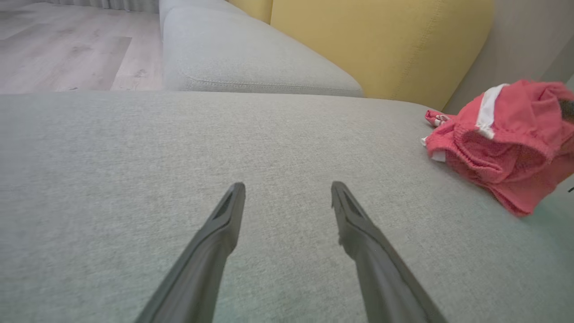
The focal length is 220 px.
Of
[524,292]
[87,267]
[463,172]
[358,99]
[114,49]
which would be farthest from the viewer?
[114,49]

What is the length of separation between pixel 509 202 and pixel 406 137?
0.473 feet

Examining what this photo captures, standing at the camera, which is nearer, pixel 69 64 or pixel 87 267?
pixel 87 267

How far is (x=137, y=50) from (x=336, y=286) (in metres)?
2.00

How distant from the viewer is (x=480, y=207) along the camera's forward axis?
0.767ft

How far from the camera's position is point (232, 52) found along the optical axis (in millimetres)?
569

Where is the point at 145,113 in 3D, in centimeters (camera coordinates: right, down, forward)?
(-15.6, -6.4, 23.7)

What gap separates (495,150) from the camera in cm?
24.3

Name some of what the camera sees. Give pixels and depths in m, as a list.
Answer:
- yellow cushion (381, 40): 0.659 m

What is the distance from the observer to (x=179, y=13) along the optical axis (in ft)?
3.17

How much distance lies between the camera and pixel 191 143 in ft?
0.68

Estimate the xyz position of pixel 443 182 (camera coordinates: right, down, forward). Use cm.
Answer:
(18.2, 1.3, 25.0)

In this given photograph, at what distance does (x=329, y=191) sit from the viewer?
194 mm

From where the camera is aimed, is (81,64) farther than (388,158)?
Yes

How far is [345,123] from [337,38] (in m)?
0.69

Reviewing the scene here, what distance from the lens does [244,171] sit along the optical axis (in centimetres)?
19.1

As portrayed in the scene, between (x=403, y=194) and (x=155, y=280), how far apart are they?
21.5 cm

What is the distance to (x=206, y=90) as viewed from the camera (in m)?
0.47
